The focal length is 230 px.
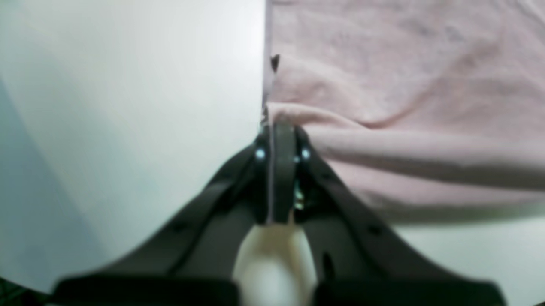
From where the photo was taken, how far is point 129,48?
0.166 m

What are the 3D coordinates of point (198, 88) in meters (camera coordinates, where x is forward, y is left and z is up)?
(0.165, 0.051, 0.045)

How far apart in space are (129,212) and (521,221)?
0.272 meters

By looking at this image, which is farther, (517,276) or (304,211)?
(517,276)

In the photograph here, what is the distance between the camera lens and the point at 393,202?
0.486ft

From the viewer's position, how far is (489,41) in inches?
6.31

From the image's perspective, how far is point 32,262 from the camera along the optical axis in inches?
6.45

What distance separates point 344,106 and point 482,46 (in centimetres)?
10.9

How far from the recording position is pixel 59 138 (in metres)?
0.165

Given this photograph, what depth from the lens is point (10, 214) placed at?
165mm

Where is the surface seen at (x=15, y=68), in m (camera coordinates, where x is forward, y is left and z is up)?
(0.168, 0.185, 0.061)

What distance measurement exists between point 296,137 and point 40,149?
7.28 inches

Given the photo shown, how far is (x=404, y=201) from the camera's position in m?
0.149

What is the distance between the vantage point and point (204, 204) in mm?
72

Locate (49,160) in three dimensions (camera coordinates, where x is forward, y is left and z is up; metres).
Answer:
(0.165, 0.158, -0.005)

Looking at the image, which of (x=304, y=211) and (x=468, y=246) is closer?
(x=304, y=211)

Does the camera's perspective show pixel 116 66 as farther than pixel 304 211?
Yes

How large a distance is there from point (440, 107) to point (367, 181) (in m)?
0.078

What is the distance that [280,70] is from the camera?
0.163m

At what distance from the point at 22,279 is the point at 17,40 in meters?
0.172

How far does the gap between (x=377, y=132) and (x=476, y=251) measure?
0.110 metres
